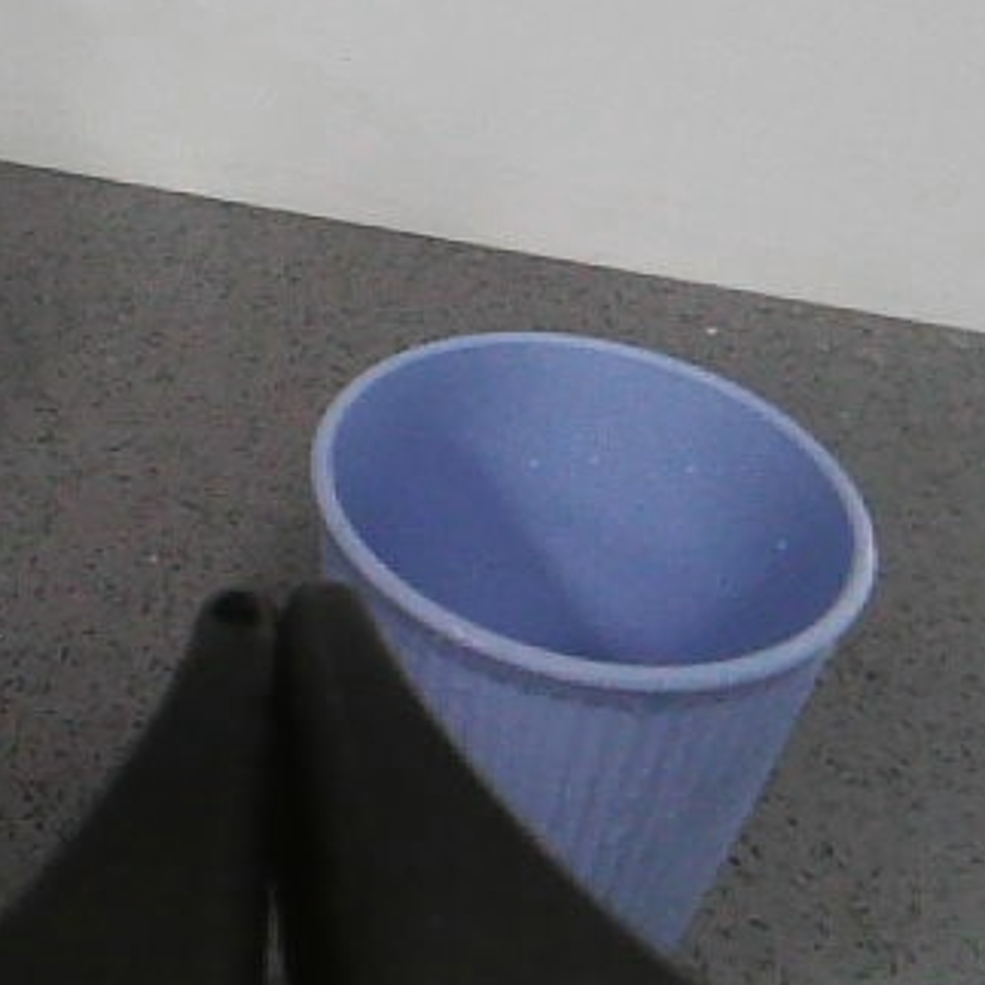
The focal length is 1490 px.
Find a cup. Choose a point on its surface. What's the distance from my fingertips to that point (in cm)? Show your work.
Where the fingertips would meet: at (297, 703), depth ≈ 11.7 cm
Cup: at (605, 556), depth ≈ 26.0 cm
Ahead = object depth - fingertip depth = 26.0 - 11.7 = 14.3 cm
Right of the fingertips ≈ 5.4 cm
Down from the fingertips ≈ 1.3 cm
Straight-line distance = √(ahead² + right² + down²) = √(14.3² + 5.4² + 1.3²) = 15.3 cm
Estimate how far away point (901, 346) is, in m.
0.468
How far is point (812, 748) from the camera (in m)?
0.325
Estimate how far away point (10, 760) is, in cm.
31.1
